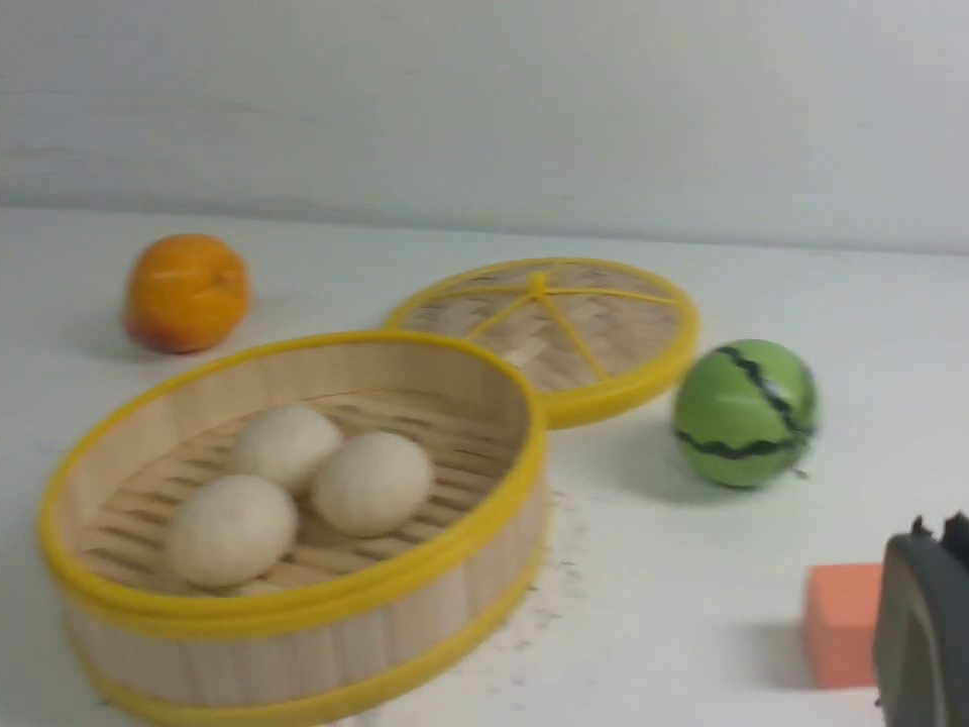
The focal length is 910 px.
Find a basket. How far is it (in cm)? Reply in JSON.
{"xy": [316, 596], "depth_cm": 33.0}
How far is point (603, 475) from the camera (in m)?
0.48
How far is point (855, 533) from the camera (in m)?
0.43
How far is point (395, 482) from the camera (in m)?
0.40
